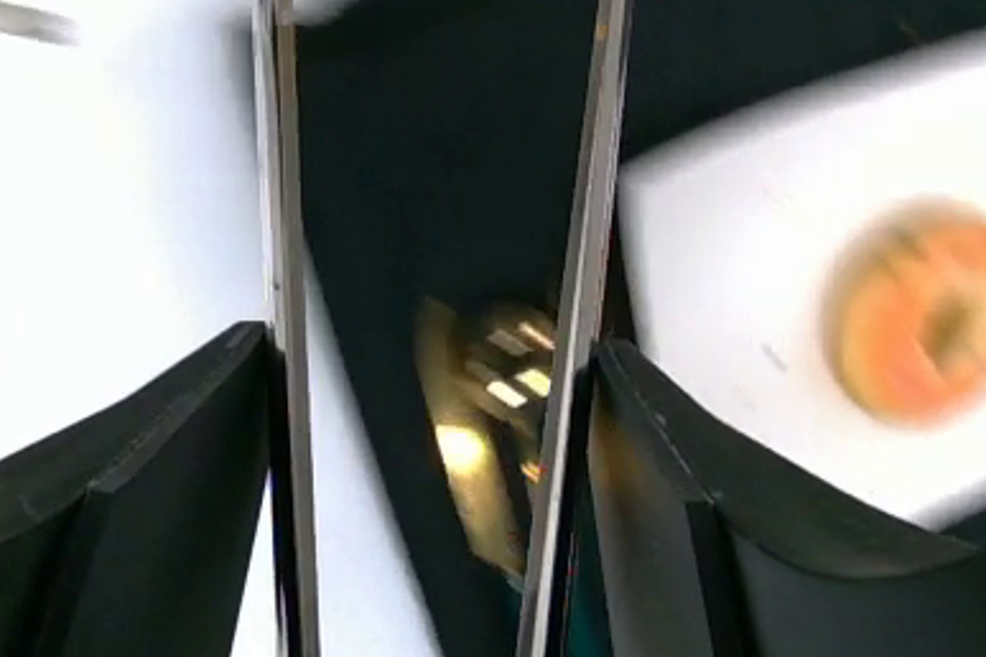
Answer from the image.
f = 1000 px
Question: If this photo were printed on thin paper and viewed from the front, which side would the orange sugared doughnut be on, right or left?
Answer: right

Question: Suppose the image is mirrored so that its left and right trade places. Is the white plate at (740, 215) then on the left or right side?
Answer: left

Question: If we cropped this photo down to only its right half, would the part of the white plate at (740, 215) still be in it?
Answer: yes

